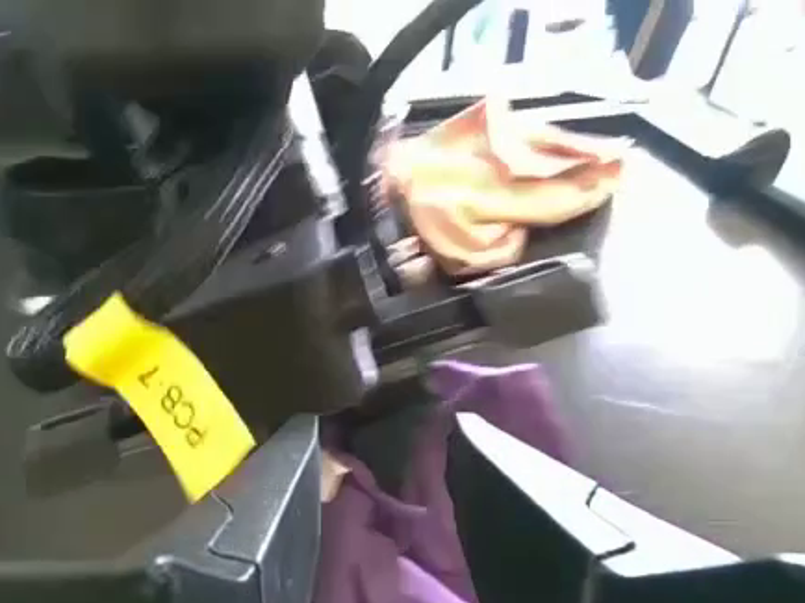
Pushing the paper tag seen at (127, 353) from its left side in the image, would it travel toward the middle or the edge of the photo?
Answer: the middle
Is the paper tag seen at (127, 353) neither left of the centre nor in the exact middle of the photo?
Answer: no
